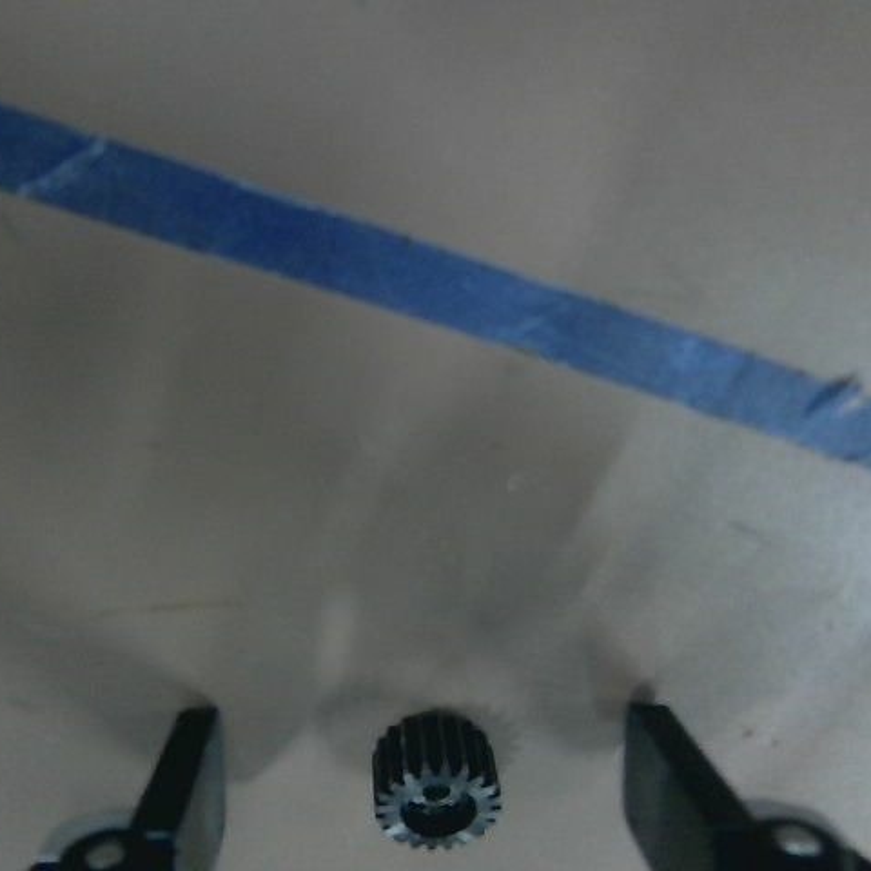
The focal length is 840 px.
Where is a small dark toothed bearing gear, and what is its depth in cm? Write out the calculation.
Pixel: (436, 784)
Edges: (374, 780), (498, 780)
Size in the image = 498 - 374 = 124 px
True size: about 2.1 cm
Depth = focal length * true size / size in the image = 840 * 2.1 / 124 = 14.2 cm
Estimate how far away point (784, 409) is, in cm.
11.9
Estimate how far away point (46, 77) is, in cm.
9.7
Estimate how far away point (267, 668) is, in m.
0.141
